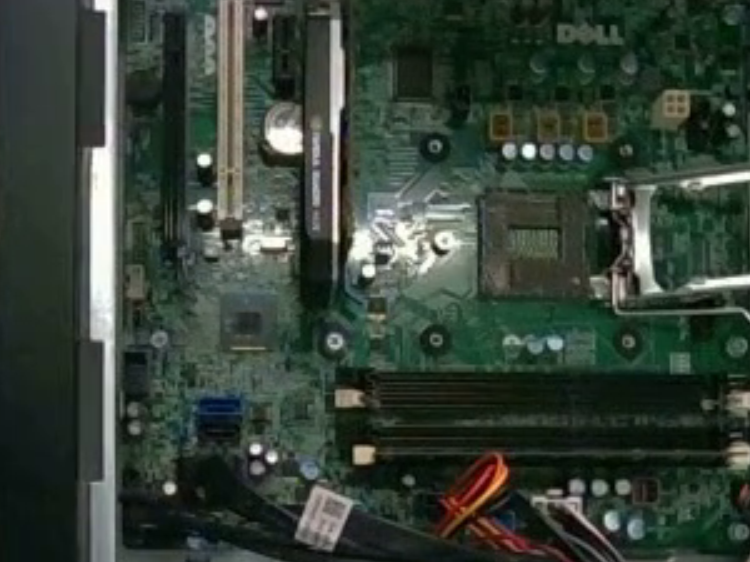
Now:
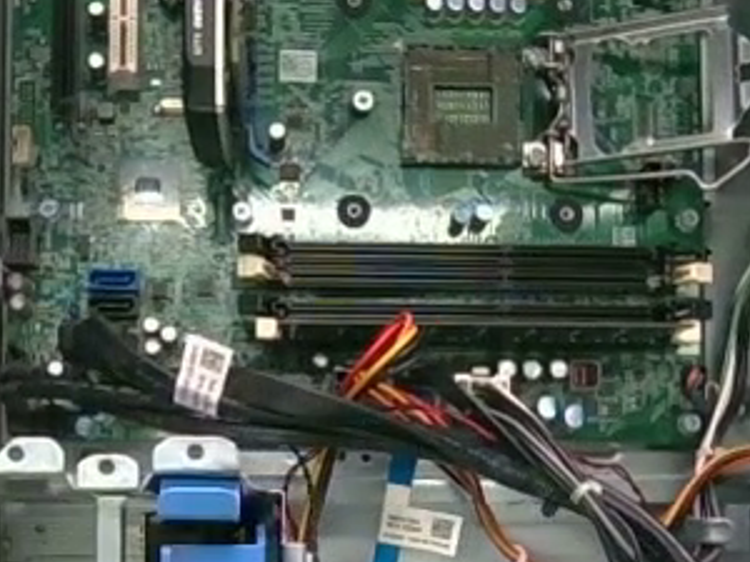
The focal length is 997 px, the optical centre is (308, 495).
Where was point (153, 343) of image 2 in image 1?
[258, 465]
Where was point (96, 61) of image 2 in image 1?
[204, 207]
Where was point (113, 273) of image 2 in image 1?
[220, 400]
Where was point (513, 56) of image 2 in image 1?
[580, 198]
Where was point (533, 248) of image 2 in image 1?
[598, 375]
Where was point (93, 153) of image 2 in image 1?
[199, 288]
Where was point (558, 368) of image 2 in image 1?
[622, 486]
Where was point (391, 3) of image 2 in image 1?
[468, 150]
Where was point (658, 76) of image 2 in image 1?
[710, 215]
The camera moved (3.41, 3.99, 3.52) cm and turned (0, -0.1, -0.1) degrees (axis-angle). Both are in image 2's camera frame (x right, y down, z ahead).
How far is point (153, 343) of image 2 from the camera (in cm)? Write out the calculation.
Same point in image 1: (258, 465)
Lens distortion: small
With the camera's turn undone = (258, 465) rotated by (0, 0.1, 0.1) degrees = (260, 465)
Parallax in y = 465 - 343 = 122 px
Pixels from centre = 465 - 495 = -30 px
Depth = (focal length * move down - pixels from centre * move ahead) / parallax = (997 * 3.99 - (-30) * 3.52) / 122 = (3978.03 - (-105.6)) / 122 = 4083.63 / 122 = 33.5 cm
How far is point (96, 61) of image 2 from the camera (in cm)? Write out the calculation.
Same point in image 1: (204, 207)
Lens distortion: small
With the camera's turn undone = (204, 207) rotated by (0, 0.1, 0.1) degrees = (206, 207)
Parallax in y = 207 - 61 = 146 px
Pixels from centre = 207 - 495 = -288 px
Depth = (focal length * move down - pixels from centre * move ahead) / parallax = (997 * 3.99 - (-288) * 3.52) / 146 = (3978.03 - (-1013.76)) / 146 = 4991.79 / 146 = 34.2 cm
